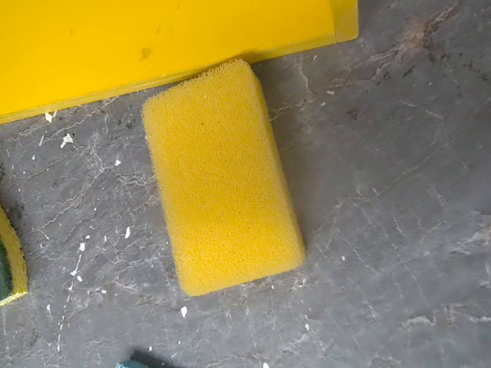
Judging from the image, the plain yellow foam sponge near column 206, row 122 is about 4.4 in long.
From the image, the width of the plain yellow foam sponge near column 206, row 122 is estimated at 2.8 in.
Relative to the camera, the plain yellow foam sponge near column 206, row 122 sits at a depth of 9.3 in.
